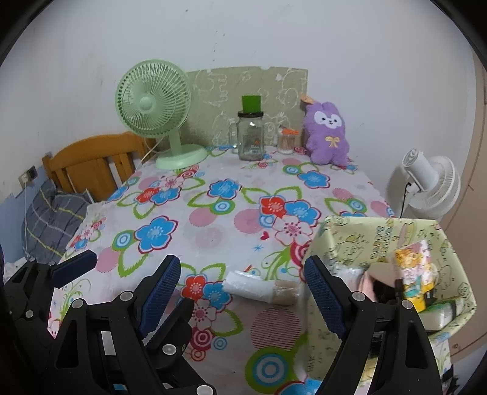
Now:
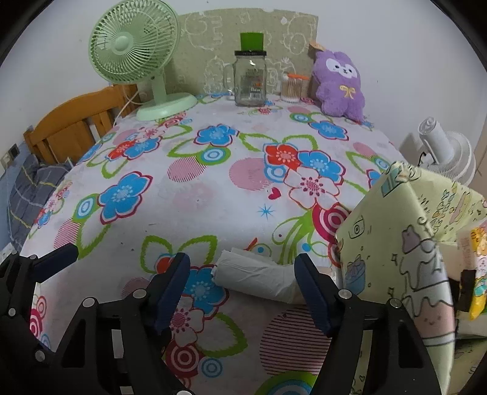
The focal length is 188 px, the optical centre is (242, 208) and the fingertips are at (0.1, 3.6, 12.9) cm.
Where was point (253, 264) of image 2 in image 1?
[249, 280]
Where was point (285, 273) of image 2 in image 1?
[268, 285]
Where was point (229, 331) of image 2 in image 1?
[232, 320]
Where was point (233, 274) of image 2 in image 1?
[236, 285]
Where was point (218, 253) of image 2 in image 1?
[226, 274]
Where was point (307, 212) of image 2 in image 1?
[287, 248]
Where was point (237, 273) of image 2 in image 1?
[238, 284]
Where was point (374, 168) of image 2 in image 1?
[347, 209]
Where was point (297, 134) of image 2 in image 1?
[287, 186]
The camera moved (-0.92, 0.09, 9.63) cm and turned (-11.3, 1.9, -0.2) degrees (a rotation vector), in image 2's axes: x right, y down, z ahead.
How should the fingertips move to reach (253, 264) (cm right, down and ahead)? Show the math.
Match in image 1: (249, 280)
Lens distortion: too large to triangulate
Depth by eye: about 13.3 cm
Right of the camera: about 0.9 cm
Down from the camera: about 4.1 cm
Offset = (right, down, depth) - fingertips = (0.9, 4.1, 13.3) - (0.1, 3.6, 12.9) = (0.8, 0.5, 0.4) cm
Would closing now pinch that exact spot? yes
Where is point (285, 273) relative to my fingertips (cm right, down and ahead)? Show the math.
Match in image 1: (268, 285)
Lens distortion: too large to triangulate
Depth by eye: about 12.7 cm
Right of the camera: about 3.1 cm
Down from the camera: about 4.7 cm
Offset = (right, down, depth) - fingertips = (3.1, 4.7, 12.7) - (0.1, 3.6, 12.9) = (3.0, 1.1, -0.2) cm
Would closing now pinch that exact spot? maybe
